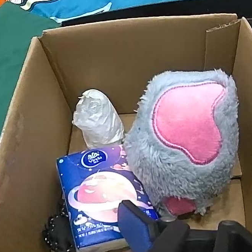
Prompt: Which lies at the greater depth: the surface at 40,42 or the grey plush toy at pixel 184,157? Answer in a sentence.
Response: Of the two, the surface at 40,42 and the grey plush toy at pixel 184,157, the farther is the surface at 40,42.

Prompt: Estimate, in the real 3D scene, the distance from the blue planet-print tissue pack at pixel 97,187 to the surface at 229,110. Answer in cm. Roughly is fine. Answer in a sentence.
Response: Measured point to point, the blue planet-print tissue pack at pixel 97,187 and the surface at 229,110 are 9 centimetres apart.

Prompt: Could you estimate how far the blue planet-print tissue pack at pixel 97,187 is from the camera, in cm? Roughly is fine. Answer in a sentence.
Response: The blue planet-print tissue pack at pixel 97,187 lies at roughly 17 centimetres from the camera.

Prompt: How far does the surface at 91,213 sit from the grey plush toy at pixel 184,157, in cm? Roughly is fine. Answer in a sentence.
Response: The actual distance between the grey plush toy at pixel 184,157 and the surface at 91,213 is close to 6 centimetres.

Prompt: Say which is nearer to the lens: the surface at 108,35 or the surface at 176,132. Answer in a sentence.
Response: From the camera's viewpoint, the closer of the surface at 108,35 and the surface at 176,132 is the surface at 176,132.

